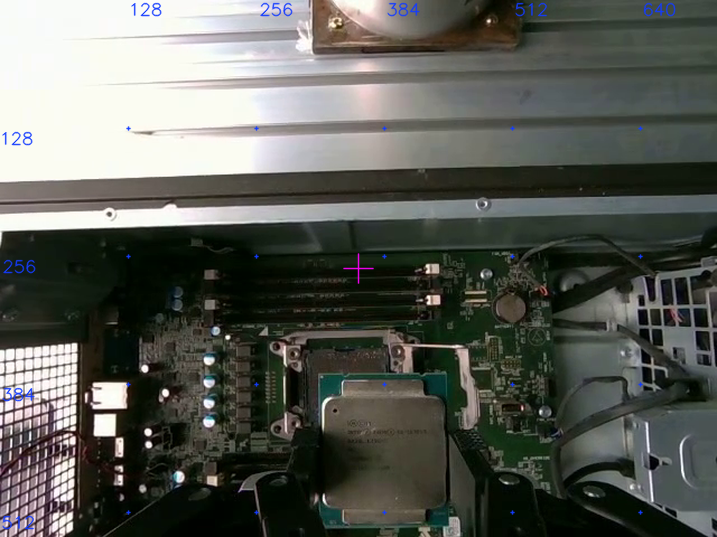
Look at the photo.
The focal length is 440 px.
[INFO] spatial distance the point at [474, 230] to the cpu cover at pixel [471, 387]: 11 centimeters
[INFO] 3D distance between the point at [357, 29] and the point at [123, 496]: 37 centimeters
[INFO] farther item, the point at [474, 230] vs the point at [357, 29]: the point at [357, 29]
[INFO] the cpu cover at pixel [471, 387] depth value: 30 centimeters
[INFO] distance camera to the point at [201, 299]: 31 centimeters
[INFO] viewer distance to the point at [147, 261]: 31 centimeters
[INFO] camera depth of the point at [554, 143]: 33 centimeters
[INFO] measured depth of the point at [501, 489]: 10 centimeters
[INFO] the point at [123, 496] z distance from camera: 29 centimeters
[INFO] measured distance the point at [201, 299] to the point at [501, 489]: 25 centimeters
